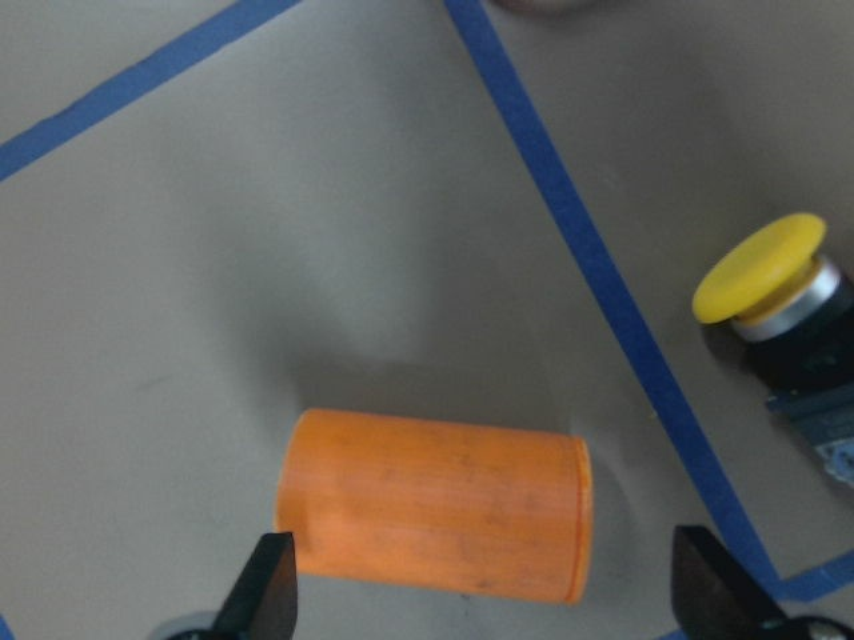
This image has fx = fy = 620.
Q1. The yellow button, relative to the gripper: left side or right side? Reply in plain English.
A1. I'm going with right.

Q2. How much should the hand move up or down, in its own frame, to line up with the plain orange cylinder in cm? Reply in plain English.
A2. Shift 1.0 cm up to line up.

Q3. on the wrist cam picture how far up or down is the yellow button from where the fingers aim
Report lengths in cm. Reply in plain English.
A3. Should be 7.1 cm up.

